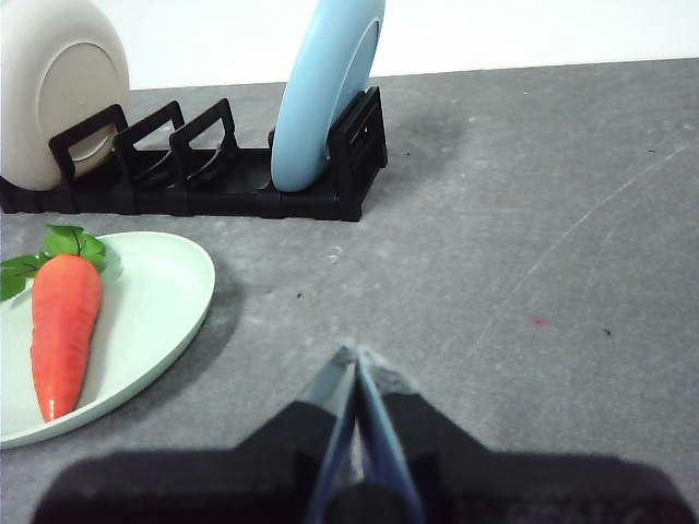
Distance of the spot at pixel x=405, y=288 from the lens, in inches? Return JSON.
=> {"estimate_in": 13}
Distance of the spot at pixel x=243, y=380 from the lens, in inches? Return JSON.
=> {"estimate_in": 11}
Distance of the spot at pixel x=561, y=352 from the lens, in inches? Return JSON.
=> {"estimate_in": 11}
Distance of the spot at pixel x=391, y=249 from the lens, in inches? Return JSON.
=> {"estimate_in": 15}
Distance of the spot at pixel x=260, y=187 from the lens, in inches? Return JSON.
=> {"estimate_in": 18}
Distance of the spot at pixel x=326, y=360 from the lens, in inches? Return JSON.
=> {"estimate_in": 12}
